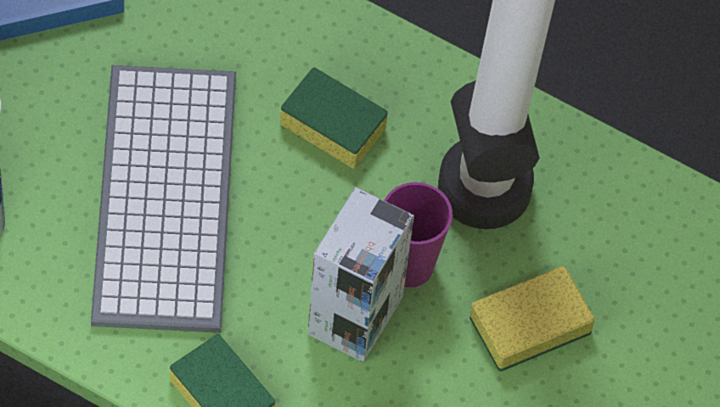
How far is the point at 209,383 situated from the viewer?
3.166 meters

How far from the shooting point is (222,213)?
129.14 inches

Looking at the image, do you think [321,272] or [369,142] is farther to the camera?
[369,142]

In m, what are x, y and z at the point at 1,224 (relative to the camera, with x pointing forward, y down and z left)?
(3.249, 0.021, 0.361)

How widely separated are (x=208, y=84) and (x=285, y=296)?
254 millimetres

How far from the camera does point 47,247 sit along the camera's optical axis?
3267mm

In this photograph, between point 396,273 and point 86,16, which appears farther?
point 86,16

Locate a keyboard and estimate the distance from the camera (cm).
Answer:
(165, 199), 328.5 cm

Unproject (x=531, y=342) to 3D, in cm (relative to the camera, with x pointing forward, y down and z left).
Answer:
(320.5, 13.9, -17.0)

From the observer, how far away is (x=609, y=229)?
3.310 meters

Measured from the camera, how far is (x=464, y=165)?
10.697ft

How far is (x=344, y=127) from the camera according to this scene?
3312mm

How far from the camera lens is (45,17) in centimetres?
337.1

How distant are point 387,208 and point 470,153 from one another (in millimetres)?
122

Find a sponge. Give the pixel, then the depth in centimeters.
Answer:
(531,318), 321.9 centimeters

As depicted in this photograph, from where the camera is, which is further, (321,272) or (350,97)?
(350,97)

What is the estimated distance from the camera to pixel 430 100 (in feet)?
11.072

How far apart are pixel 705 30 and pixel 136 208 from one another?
4.034ft

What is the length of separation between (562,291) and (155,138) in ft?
1.468
